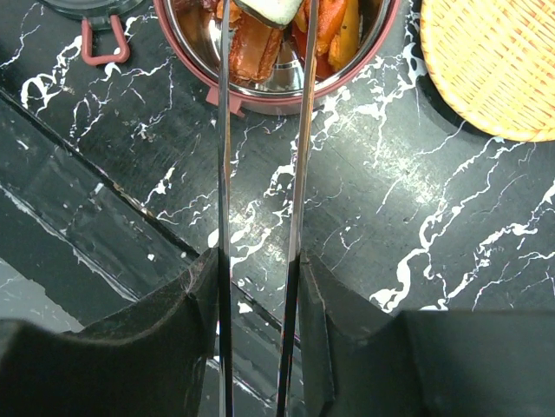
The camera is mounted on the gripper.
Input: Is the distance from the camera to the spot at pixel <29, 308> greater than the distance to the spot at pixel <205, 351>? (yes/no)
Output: yes
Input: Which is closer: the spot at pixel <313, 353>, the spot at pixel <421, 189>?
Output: spot at pixel <313, 353>
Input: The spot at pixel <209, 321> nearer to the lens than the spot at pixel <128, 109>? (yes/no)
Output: yes
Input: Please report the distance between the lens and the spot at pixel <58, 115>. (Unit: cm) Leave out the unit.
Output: 32.6
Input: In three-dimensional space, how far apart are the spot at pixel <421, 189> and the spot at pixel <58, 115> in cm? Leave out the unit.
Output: 32.0
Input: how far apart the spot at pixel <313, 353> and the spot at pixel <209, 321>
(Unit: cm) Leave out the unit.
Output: 3.9
